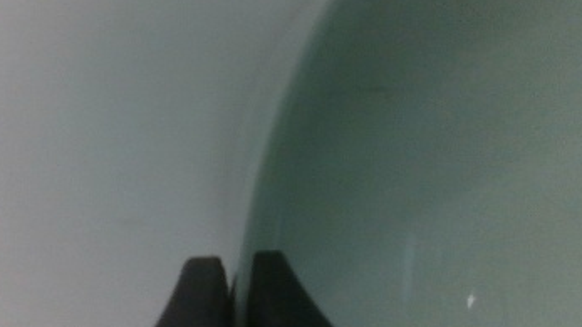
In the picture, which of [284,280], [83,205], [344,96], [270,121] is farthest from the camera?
[270,121]

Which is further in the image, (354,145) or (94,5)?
(94,5)

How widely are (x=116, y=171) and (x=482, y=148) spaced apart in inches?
4.90

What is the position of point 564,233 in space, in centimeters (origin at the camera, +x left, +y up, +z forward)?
(-5.2, -1.3, 15.3)

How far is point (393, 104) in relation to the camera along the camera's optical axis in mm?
139

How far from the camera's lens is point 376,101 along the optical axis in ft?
0.453

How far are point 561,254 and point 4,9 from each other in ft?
0.552

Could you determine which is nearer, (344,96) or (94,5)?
(344,96)

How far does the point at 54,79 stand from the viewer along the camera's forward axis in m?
0.227

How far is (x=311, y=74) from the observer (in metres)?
0.137

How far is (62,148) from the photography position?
22.7cm

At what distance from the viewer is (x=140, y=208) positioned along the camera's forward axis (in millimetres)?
234

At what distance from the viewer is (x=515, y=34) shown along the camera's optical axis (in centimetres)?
14.2

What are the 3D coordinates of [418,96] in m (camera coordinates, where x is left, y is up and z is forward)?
(-0.023, 0.012, 0.140)

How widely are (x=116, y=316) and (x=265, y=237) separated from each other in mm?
86

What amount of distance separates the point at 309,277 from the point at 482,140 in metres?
0.041

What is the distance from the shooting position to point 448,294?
14.9 cm

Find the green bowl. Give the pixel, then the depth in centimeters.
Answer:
(520, 151), 14.7 centimeters
